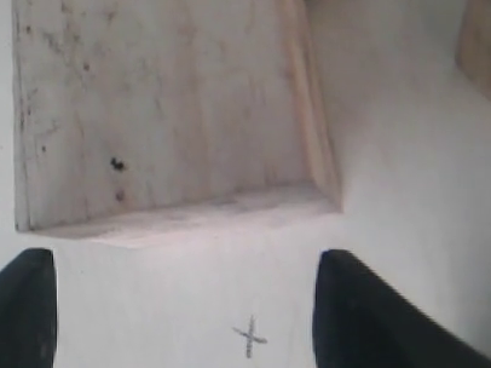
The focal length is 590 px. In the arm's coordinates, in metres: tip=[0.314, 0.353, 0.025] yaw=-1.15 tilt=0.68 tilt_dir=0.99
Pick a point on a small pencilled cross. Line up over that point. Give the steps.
Small pencilled cross: pixel (248, 335)
Going straight down, the gripper lands at: (243, 277)
Offset right in the image ≈ 0.001 m
Offset up in the image ≈ -0.015 m
Image right, in the arm's axes = (cos(yaw), sin(yaw)) = (cos(-1.15), sin(-1.15)) = (0.408, -0.913)
Image up, in the arm's axes = (-sin(yaw), cos(yaw)) = (0.913, 0.408)
Move = offset right × image right + offset up × image up = 0.001 × (0.408, -0.913) + (-0.015) × (0.913, 0.408) = (-0.013, -0.007) m
Target = tip + move = (0.314, 0.353) + (-0.013, -0.007) = (0.301, 0.346) m
Distance to move = √((-0.013)² + (-0.007)²) = 0.015 m
Lined up before the move (within 0.02 m)? 0.015 < 0.02, so yes
